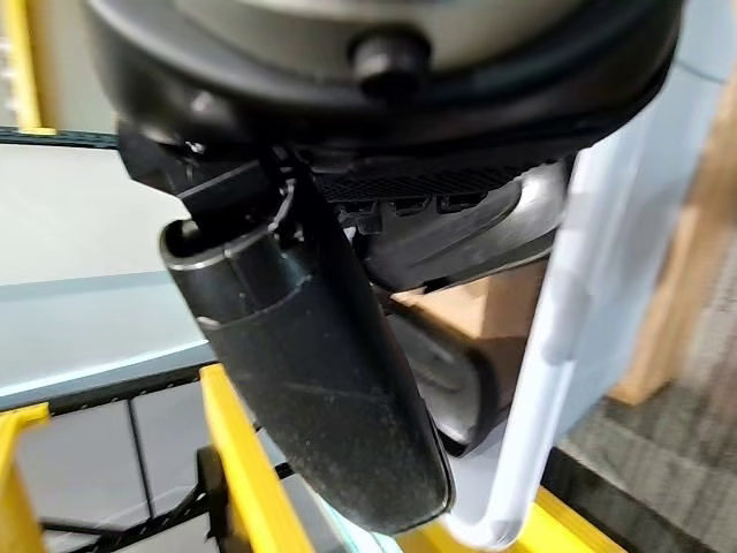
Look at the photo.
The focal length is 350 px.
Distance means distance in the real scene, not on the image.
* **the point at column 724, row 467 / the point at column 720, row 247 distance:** 0.333 meters
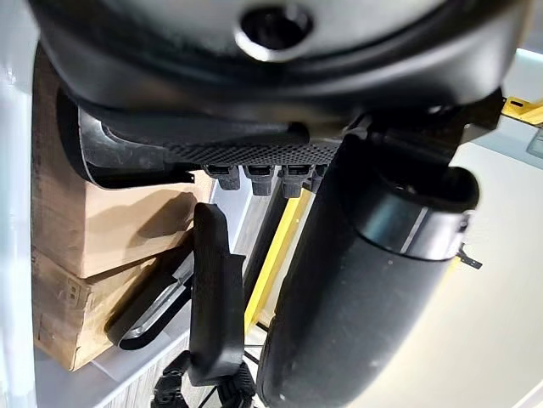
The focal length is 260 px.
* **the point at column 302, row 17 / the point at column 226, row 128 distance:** 0.026 meters
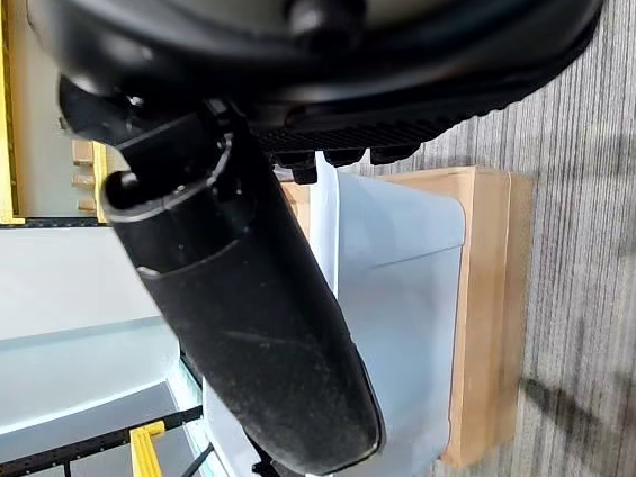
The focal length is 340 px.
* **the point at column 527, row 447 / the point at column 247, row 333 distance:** 0.761 meters
